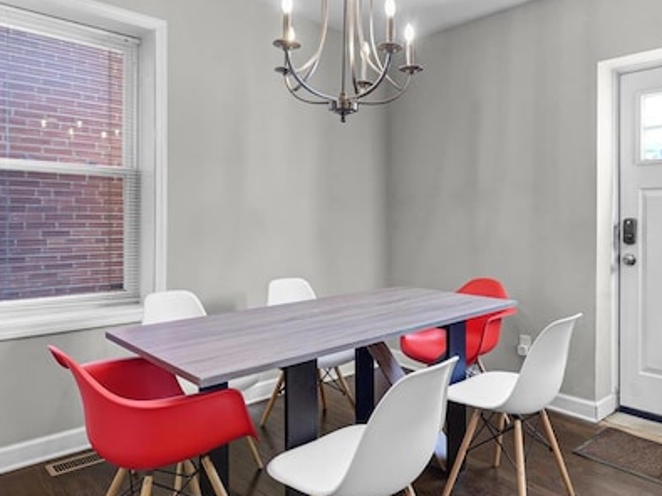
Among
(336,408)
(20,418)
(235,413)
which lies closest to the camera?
(235,413)

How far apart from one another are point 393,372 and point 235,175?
1.80m

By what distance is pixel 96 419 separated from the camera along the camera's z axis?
1647mm

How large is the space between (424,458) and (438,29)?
319cm

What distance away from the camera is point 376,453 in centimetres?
132

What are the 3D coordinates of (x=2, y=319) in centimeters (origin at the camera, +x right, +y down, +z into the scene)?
(-164, 36, 287)

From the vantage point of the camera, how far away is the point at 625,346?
9.55 feet

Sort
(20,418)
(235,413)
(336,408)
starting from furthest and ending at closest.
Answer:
1. (336,408)
2. (20,418)
3. (235,413)

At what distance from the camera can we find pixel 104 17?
2.97m

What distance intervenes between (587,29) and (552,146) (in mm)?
704

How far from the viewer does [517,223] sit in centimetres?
325

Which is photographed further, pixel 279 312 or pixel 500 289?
pixel 500 289

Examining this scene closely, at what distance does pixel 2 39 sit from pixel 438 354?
2801mm

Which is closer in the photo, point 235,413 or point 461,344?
point 235,413

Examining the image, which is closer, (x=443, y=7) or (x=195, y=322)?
(x=195, y=322)

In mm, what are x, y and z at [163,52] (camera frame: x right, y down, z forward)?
(-951, -1138, 3129)

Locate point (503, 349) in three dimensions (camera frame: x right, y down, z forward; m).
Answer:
(1.19, 0.70, 3.36)

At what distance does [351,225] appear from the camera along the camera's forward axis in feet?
13.2

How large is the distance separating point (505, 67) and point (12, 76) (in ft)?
9.30

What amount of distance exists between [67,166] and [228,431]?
1991 mm

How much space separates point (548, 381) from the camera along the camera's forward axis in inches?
73.8

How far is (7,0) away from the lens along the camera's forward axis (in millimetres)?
2785

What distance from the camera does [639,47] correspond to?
102 inches
